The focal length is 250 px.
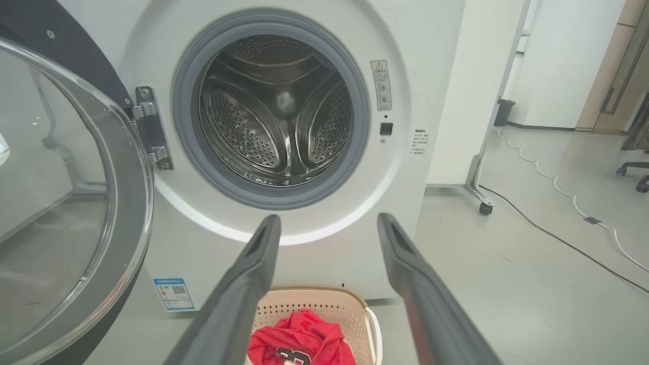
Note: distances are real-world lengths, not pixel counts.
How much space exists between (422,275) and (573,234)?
52.78 inches

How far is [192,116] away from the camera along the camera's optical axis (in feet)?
1.317

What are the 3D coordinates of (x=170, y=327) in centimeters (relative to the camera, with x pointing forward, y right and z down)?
(55.2, -35.5, 30.4)

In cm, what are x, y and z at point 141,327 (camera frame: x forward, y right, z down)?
(53.4, -41.1, 29.8)

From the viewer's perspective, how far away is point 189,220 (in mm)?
463

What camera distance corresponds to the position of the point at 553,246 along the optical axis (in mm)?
914

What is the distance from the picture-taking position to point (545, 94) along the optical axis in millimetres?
2541

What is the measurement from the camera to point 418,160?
0.454m

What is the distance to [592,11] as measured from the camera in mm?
2177

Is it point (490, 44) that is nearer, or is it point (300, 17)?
point (300, 17)

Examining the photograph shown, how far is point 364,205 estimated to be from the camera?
0.490 meters

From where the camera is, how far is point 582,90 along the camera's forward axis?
8.333 ft

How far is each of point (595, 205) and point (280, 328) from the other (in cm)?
164.0

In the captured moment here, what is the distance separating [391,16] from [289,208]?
35.6 centimetres

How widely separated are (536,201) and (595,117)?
2.669 metres

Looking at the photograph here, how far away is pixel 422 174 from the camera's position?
0.469 metres

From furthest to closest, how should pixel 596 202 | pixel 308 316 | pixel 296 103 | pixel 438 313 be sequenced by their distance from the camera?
pixel 596 202 → pixel 296 103 → pixel 308 316 → pixel 438 313

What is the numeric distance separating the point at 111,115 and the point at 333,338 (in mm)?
453

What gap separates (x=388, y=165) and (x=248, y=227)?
0.300 m

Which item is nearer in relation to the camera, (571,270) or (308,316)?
(308,316)

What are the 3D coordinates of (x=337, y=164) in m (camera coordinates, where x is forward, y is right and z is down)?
(0.460, 0.021, -0.056)

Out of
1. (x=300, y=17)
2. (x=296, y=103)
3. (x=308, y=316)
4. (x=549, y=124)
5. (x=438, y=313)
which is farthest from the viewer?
(x=549, y=124)

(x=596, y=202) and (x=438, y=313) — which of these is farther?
(x=596, y=202)
